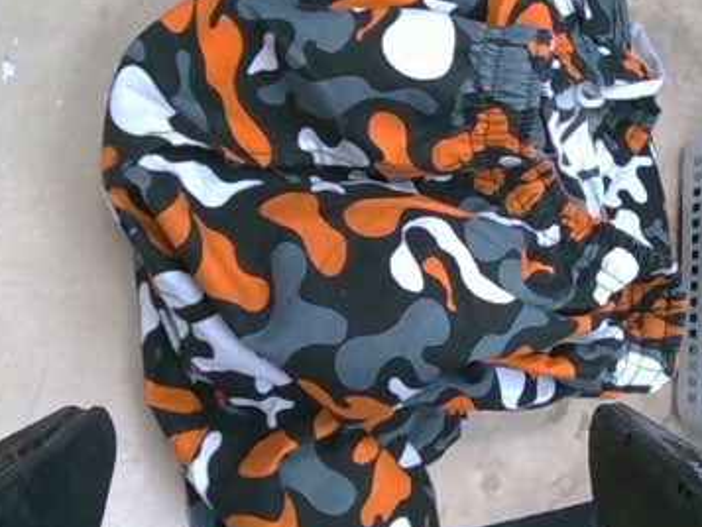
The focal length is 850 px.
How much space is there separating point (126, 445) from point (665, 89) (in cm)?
42.1

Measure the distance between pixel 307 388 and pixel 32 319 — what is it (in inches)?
4.65

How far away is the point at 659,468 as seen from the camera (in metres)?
0.109

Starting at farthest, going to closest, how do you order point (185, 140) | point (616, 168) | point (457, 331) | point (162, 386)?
1. point (616, 168)
2. point (162, 386)
3. point (185, 140)
4. point (457, 331)

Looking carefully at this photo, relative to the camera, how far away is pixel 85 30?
0.364 m

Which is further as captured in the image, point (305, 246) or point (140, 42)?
point (140, 42)

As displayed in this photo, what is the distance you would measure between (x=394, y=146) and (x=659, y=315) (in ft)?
0.471

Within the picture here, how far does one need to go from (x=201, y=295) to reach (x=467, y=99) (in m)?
0.129

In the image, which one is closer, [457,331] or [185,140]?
[457,331]

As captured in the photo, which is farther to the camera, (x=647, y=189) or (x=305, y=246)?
(x=647, y=189)

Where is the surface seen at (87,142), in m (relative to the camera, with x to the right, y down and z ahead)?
(-0.111, -0.051, 0.362)

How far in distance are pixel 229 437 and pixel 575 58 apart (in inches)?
9.57

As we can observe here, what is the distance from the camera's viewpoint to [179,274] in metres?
0.321

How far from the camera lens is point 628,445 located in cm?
12.3

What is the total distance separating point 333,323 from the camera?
1.005 ft

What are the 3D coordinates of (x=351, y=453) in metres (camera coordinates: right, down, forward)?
(0.000, 0.085, 0.375)

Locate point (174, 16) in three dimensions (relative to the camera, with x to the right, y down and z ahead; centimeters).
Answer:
(-7.2, -10.1, 35.2)

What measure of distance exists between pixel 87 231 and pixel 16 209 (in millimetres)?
29

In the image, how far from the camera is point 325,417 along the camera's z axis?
339mm

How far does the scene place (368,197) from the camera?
337 millimetres

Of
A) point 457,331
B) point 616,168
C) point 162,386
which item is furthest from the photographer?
point 616,168

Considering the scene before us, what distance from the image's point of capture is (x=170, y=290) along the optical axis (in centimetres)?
32.3

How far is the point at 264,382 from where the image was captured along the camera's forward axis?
0.341 metres
